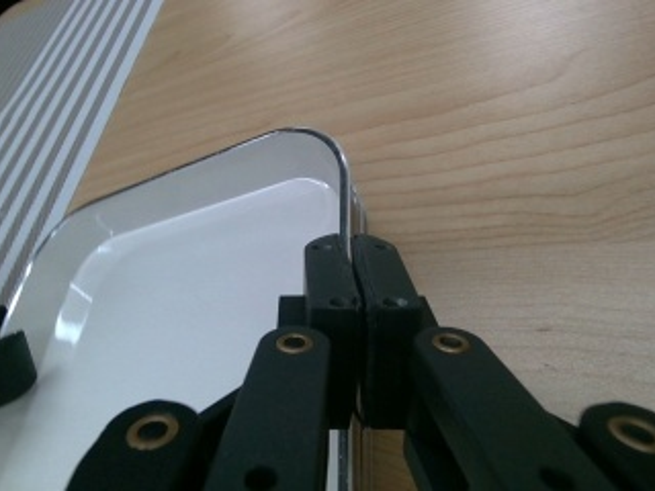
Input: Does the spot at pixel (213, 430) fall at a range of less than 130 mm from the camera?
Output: Yes
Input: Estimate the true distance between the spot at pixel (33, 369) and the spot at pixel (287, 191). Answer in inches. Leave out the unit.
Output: 4.8
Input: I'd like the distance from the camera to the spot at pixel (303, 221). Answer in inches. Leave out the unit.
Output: 6.7
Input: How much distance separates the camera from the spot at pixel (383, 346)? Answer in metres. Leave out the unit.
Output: 0.076
